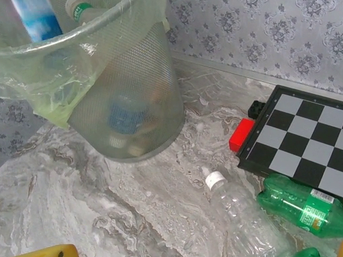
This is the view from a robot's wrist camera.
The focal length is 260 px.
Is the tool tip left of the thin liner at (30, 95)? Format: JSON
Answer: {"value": false}
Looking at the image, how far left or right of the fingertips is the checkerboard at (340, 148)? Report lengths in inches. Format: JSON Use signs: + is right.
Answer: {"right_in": 8.5}
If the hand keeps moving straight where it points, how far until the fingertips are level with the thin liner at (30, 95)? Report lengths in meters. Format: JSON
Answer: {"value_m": 0.260}
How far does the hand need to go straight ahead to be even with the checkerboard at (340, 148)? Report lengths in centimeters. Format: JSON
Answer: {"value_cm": 31.5}
